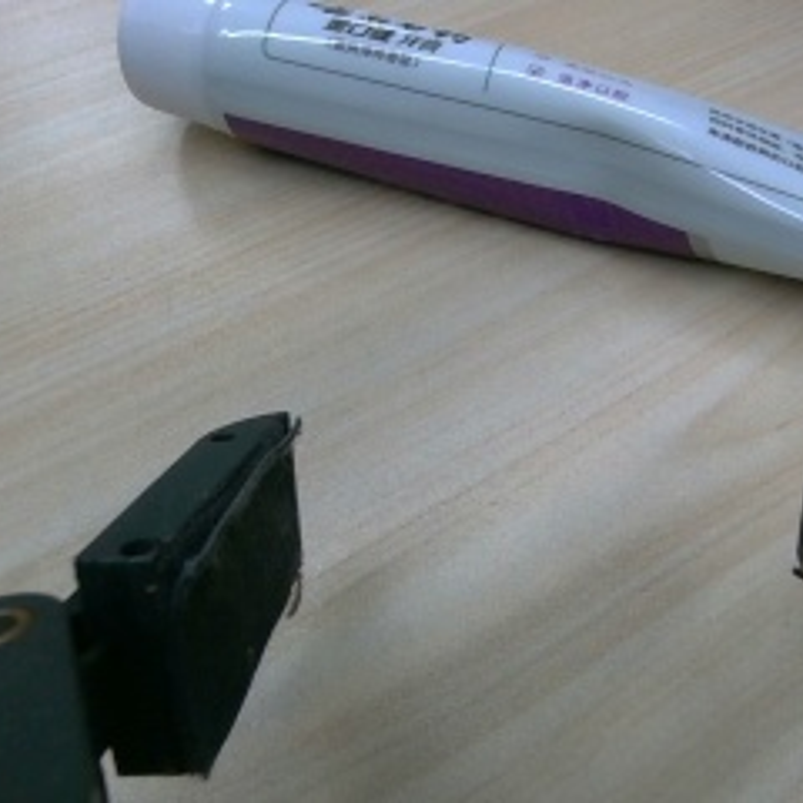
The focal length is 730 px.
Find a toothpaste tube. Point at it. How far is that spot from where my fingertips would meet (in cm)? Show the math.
Where the fingertips would meet: pixel (557, 450), depth ≈ 11.4 cm
Toothpaste tube: pixel (590, 152), depth ≈ 14.2 cm
Forward = object depth - fingertip depth = 14.2 - 11.4 = 2.8 cm
Right of the fingertips ≈ 0.9 cm
Down from the fingertips ≈ -5.6 cm
Straight-line distance = sqrt(forward^2 + right^2 + down^2) = sqrt(2.8^2 + 0.9^2 + (-5.6)^2) = 6.3 cm
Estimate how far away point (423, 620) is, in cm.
12.0
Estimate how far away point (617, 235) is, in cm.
15.2
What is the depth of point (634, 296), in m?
0.152
